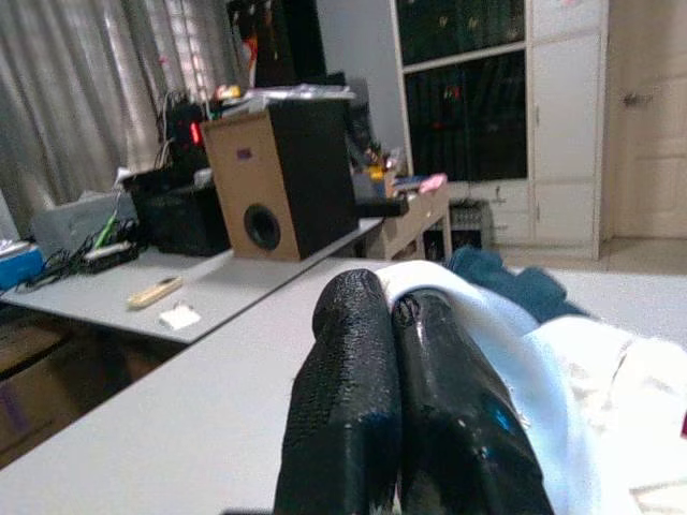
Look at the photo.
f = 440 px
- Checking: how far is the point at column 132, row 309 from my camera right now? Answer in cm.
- 88.0 centimeters
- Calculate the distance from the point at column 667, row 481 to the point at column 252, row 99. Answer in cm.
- 94.5 centimeters
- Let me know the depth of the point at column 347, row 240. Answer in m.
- 1.095 meters
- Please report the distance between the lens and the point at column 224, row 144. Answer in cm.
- 99.9 centimeters
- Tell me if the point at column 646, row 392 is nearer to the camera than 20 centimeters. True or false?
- false
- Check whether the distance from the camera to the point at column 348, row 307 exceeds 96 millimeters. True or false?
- false
